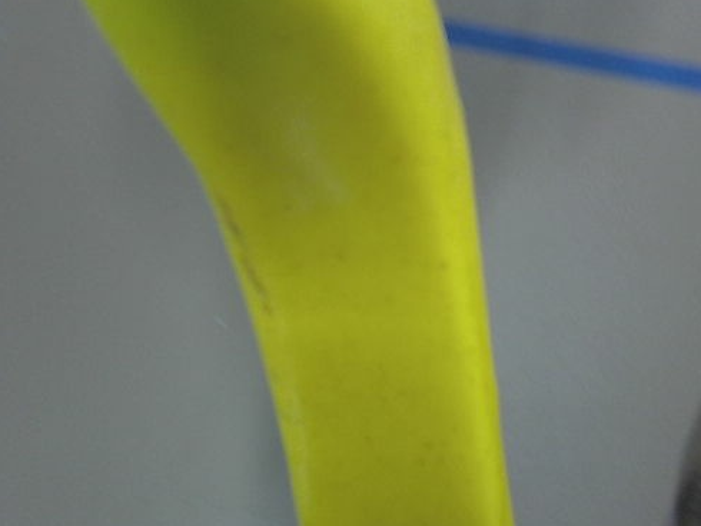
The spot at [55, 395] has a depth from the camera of 39.5 centimeters.
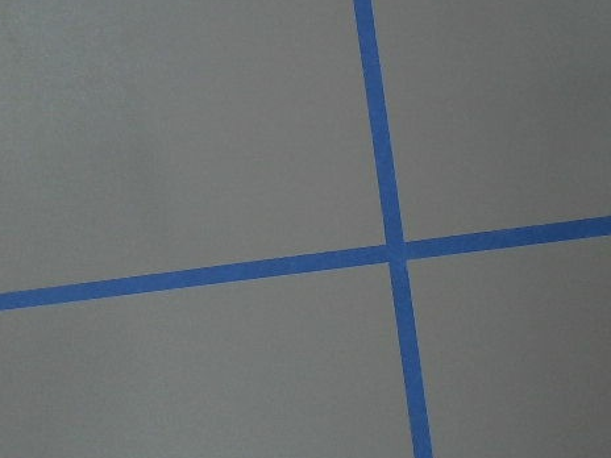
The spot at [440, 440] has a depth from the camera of 33.2 centimeters.
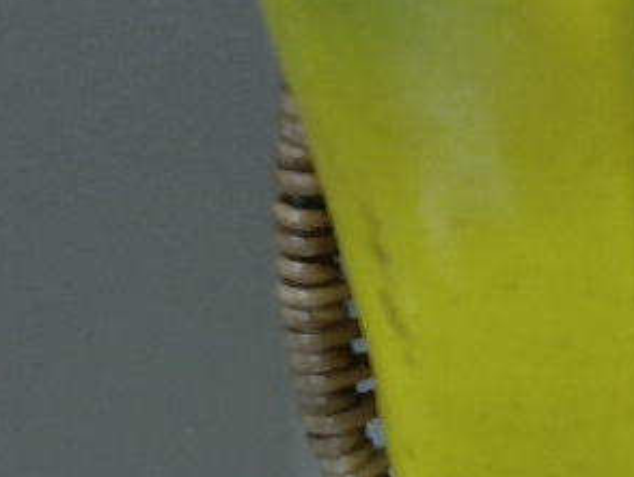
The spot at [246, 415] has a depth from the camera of 19.4 centimeters.
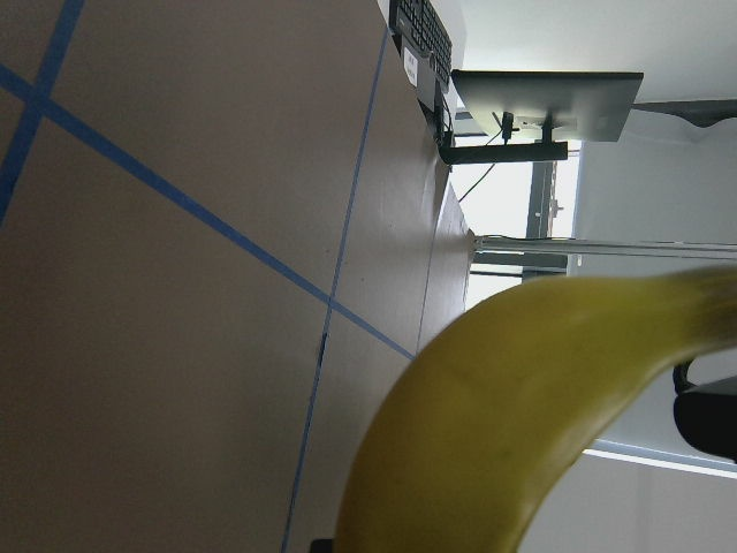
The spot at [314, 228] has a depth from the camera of 57.5 centimeters.
